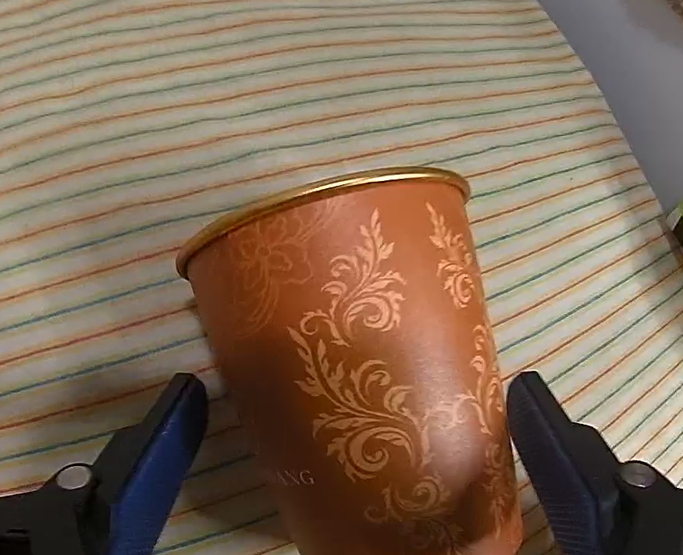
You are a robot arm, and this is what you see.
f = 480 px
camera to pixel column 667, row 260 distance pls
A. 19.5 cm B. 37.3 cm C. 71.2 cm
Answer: A
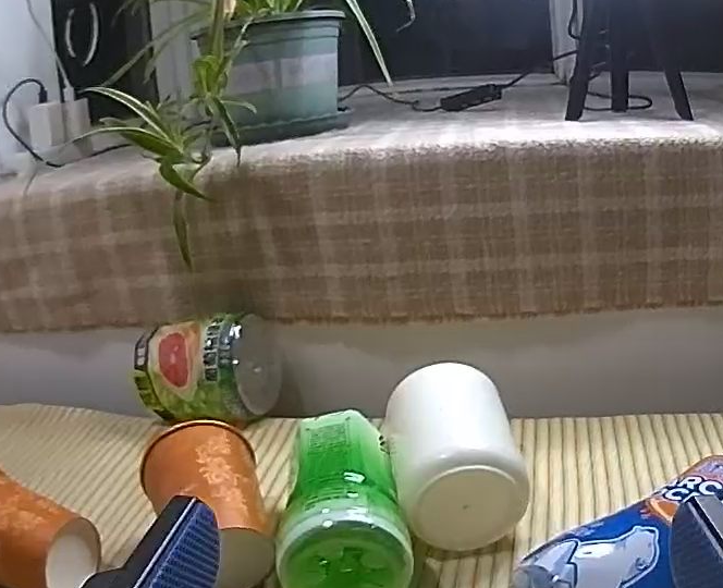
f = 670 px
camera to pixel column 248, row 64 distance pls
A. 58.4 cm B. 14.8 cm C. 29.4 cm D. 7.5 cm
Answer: A
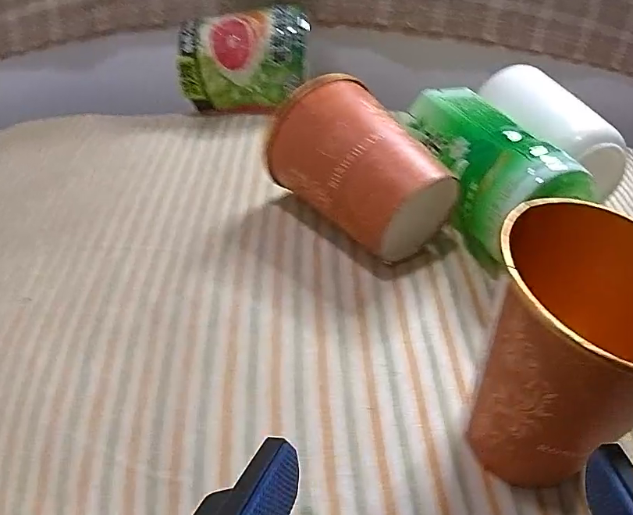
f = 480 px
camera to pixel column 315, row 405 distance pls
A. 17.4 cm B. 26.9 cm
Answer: A
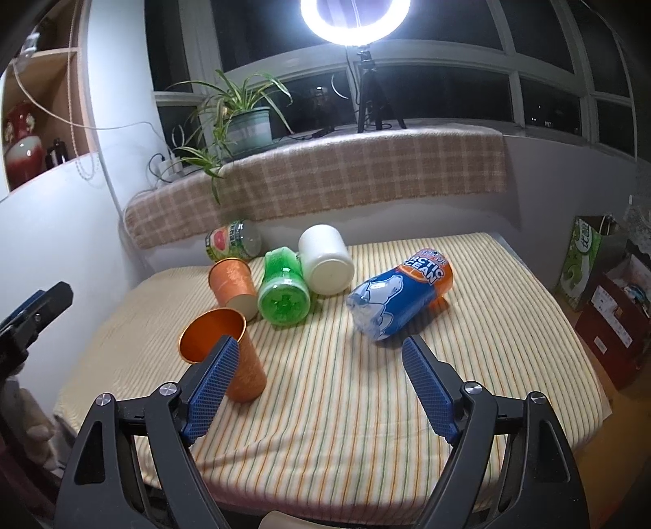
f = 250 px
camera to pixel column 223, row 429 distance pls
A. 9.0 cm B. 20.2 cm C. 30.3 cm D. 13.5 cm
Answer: B
